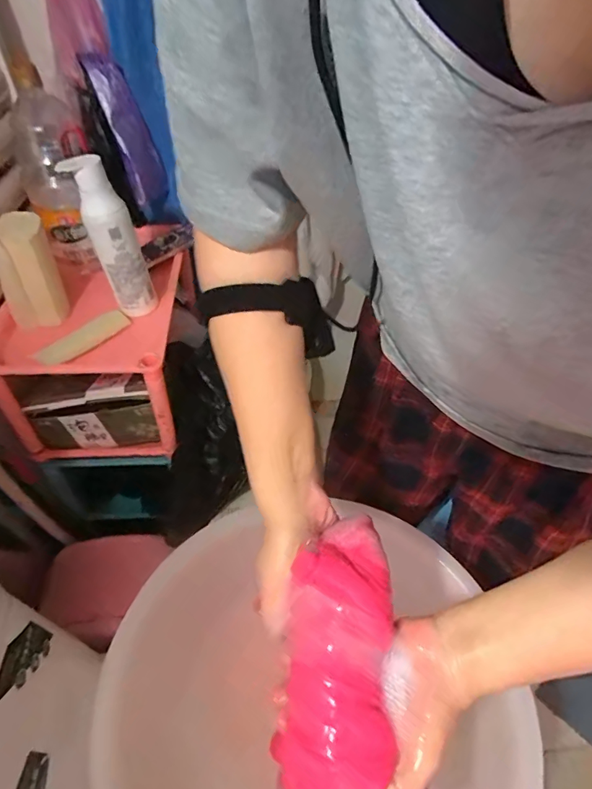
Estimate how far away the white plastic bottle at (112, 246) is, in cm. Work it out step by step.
Endpoints: (73, 157), (148, 314)
True size ≈ 25.9 cm
Apparent size = sqrt((148 - 73)^2 + (314 - 157)^2) = 174 px
Focal length ≈ 440 px
Distance from the camera = focal length * true size / apparent size = 440 * 25.9 / 174 = 65.5 cm
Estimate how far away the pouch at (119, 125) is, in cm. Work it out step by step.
Endpoints: (86, 52), (161, 214)
True size ≈ 32.7 cm
Apparent size = sqrt((161 - 86)^2 + (214 - 52)^2) = 179 px
Distance from the camera = focal length * true size / apparent size = 440 * 32.7 / 179 = 80.4 cm
